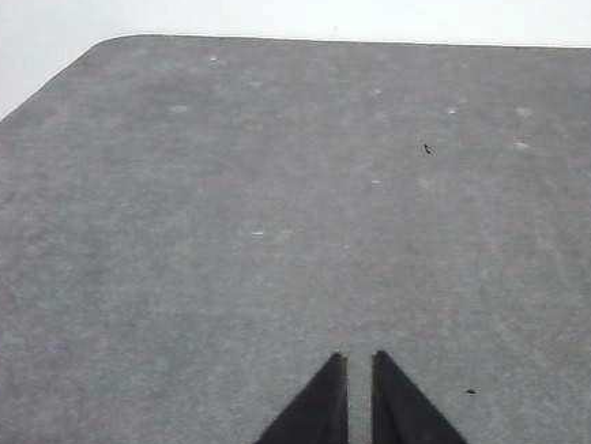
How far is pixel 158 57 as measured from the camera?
667 mm

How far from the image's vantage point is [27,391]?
0.28 metres

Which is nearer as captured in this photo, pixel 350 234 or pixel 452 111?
pixel 350 234

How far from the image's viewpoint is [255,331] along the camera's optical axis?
31.0 cm

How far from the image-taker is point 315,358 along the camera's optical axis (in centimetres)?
29.2

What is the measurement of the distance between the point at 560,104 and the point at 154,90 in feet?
1.23

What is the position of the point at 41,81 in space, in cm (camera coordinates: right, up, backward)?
(-29.1, 16.3, -75.3)

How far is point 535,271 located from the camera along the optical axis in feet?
1.12

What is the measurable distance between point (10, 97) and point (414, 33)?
18.72 inches

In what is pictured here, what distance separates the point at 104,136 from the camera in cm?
50.5

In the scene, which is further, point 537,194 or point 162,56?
point 162,56

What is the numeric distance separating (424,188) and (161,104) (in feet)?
0.85

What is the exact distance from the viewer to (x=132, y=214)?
0.41 m

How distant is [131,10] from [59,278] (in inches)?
17.37

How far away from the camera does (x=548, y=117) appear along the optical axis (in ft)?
1.72

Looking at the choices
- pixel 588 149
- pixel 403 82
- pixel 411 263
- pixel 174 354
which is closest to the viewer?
pixel 174 354

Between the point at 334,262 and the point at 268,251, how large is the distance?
0.131 ft

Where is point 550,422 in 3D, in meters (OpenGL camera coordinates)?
(0.108, -0.086, -0.254)

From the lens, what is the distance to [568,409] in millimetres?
259

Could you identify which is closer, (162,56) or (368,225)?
(368,225)

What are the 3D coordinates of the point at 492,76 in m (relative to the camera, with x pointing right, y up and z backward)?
(0.199, 0.148, -0.612)

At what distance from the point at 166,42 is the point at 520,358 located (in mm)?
562

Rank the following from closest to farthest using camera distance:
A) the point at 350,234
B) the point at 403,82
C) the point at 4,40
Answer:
1. the point at 350,234
2. the point at 403,82
3. the point at 4,40
